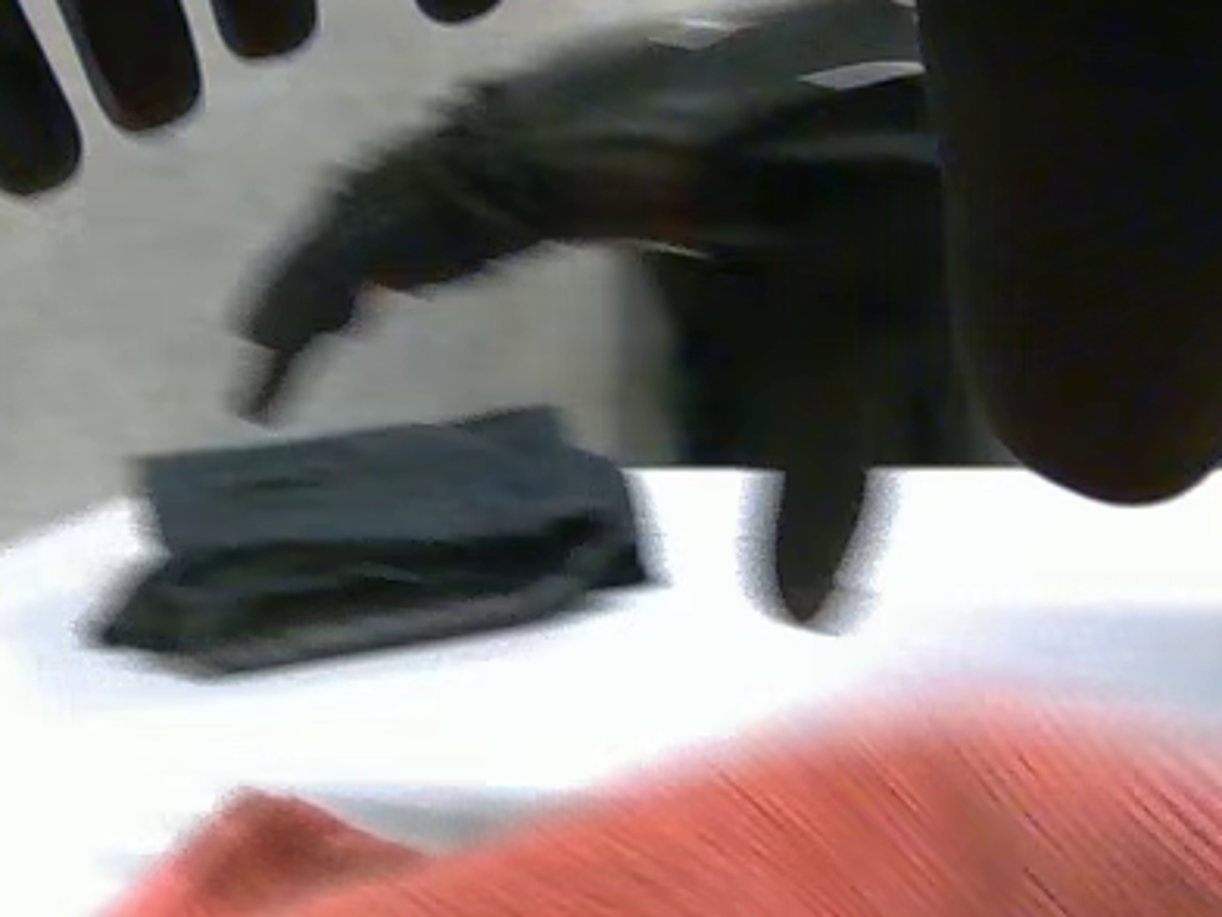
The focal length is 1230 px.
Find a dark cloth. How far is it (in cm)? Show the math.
Location: (356, 541)
Edges: (153, 569), (635, 508)
Size in pixels = √((635 - 153)² + (569 - 508)²) = 486 px
Physical size ≈ 21.4 cm
Depth = focal length · physical size / size in pixels = 1230 · 21.4 / 486 = 54.2 cm
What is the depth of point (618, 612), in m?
0.536
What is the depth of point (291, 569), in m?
0.519
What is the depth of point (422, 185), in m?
0.258
